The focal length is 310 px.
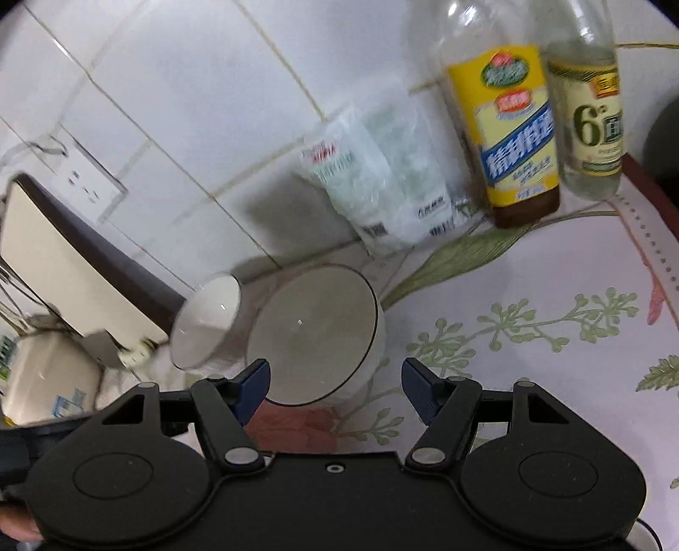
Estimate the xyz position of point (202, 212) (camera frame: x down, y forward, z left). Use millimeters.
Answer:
(-94, 331, 152)

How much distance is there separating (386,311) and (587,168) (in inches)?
9.17

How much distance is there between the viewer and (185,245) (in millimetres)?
374

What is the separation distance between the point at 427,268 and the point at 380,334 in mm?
103

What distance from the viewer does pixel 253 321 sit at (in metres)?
0.315

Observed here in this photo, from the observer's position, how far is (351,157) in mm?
243

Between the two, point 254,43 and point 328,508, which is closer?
point 328,508

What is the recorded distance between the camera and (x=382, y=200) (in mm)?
260

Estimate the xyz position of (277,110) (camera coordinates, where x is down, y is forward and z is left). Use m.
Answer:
(-0.160, 0.239, 0.050)

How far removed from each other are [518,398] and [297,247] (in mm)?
327

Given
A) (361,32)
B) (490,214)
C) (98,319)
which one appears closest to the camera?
(361,32)

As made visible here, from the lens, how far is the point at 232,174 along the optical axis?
11.56 inches

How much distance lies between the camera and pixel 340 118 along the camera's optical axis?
227mm

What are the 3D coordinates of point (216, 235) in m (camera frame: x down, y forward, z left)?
(-0.071, 0.361, 0.143)

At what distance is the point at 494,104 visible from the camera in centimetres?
16.5

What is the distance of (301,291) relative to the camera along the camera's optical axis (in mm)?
273

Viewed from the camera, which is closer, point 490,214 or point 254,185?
point 490,214

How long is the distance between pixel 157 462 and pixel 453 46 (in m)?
0.247

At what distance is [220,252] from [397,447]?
31.0 centimetres

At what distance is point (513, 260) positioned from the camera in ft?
0.783

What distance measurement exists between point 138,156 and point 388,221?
10.54 inches

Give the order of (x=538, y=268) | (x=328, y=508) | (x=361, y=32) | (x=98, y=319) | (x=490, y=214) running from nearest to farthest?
(x=328, y=508) < (x=361, y=32) < (x=538, y=268) < (x=490, y=214) < (x=98, y=319)

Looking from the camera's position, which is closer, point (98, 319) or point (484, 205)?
point (484, 205)
